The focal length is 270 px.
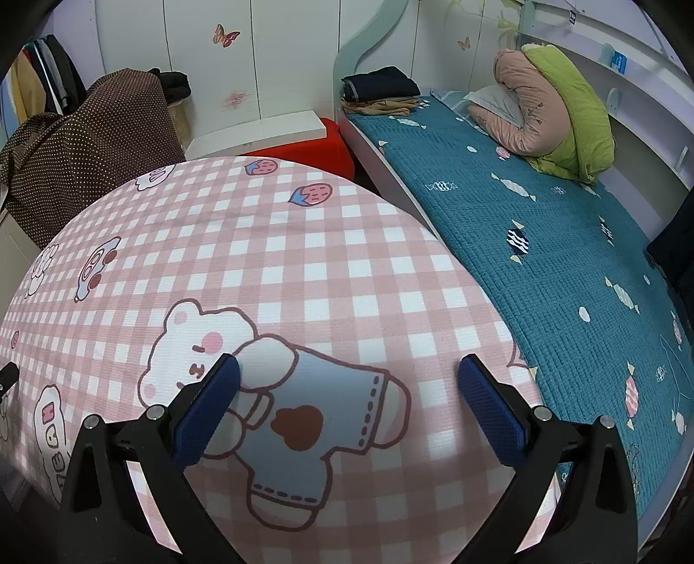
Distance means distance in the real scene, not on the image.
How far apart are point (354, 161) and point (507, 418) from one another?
3.851ft

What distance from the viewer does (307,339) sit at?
0.401 ft

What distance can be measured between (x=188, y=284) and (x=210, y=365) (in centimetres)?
5.6

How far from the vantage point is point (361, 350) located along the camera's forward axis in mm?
119

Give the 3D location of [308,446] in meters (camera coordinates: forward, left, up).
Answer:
(0.094, 0.016, -0.067)

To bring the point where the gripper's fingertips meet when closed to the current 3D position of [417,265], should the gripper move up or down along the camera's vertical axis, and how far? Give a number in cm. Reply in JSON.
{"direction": "up", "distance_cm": 4.6}

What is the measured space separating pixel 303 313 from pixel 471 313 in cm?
8.6

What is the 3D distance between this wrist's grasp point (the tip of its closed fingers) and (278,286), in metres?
0.05

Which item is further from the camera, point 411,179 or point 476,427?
point 411,179

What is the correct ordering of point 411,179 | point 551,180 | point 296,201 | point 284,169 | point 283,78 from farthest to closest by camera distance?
point 283,78, point 551,180, point 411,179, point 284,169, point 296,201

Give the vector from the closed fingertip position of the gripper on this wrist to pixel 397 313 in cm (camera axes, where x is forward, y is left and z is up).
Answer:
(0.1, -2.4, 2.1)

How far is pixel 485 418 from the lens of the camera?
79 mm

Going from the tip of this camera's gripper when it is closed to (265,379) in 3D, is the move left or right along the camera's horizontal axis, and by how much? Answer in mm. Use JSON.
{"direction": "left", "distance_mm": 37}

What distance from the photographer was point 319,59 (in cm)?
92.3

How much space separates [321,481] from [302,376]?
0.05 m

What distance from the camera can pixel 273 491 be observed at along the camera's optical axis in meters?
0.08

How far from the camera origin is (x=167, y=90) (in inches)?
26.04

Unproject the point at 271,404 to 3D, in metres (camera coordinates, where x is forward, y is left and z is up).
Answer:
(0.104, 0.033, -0.053)

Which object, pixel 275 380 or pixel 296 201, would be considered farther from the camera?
pixel 296 201

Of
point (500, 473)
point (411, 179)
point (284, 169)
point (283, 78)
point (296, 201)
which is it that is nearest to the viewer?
point (500, 473)

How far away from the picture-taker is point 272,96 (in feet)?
3.36

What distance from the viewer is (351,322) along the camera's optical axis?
0.418 ft

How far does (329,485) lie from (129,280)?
178mm

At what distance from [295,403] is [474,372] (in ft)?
0.25

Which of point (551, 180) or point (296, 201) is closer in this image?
point (296, 201)

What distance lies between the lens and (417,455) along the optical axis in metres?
0.09

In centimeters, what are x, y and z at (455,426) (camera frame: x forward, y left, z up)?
(9.6, -4.6, -6.2)
